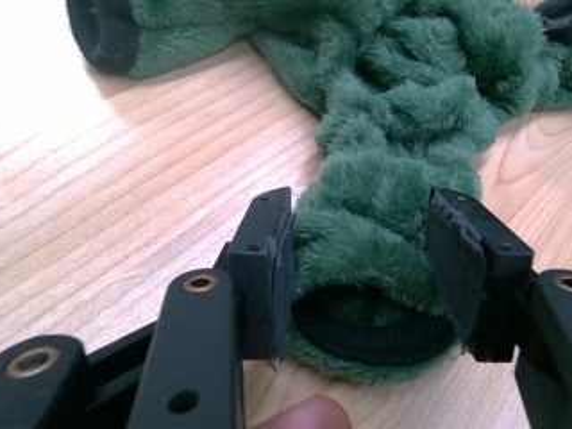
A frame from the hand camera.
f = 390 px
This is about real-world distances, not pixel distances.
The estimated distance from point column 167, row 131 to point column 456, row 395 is 5 inches.
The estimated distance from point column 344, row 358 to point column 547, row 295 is 2 inches.
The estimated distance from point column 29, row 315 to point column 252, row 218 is 2 inches.
